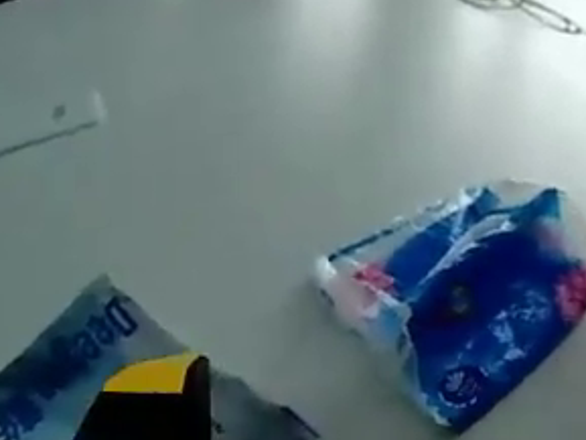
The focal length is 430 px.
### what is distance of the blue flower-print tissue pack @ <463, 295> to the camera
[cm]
Roughly 18.9 centimetres.

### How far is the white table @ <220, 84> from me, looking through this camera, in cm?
Roughly 37.4 centimetres.

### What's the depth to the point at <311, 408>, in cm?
Roughly 16.8 centimetres.

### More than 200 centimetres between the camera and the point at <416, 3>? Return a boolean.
False

